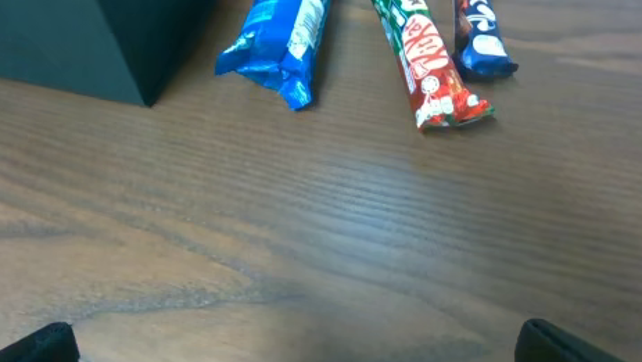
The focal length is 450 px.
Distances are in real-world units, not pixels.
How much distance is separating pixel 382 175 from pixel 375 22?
0.389 ft

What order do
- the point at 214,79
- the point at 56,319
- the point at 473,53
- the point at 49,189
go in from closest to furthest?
the point at 56,319 < the point at 49,189 < the point at 473,53 < the point at 214,79

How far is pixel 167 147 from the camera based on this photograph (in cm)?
23.8

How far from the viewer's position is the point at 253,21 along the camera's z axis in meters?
0.236

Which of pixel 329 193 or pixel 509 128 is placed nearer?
pixel 329 193

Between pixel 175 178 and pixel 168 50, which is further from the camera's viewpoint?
pixel 168 50

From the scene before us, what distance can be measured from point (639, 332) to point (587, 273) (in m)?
0.028

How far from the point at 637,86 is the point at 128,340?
0.985 feet

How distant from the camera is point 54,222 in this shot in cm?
21.1

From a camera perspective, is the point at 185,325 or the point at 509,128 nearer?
the point at 185,325

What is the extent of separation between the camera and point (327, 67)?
10.74 inches

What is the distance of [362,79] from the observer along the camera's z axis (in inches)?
10.53

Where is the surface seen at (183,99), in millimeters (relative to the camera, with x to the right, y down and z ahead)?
(-80, -47, 257)

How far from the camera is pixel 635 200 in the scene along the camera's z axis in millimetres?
226

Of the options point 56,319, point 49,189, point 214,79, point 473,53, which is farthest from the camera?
point 214,79

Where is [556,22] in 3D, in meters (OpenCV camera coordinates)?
(0.149, -0.101, 0.298)

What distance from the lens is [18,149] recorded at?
0.235 m

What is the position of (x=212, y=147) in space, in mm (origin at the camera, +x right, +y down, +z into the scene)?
(-58, -18, 238)

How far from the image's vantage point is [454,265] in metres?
0.205

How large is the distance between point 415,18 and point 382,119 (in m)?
0.058

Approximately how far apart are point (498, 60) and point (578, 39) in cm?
8.3

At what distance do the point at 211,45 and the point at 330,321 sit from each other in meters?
0.187

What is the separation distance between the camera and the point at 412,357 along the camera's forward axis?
18.3 centimetres
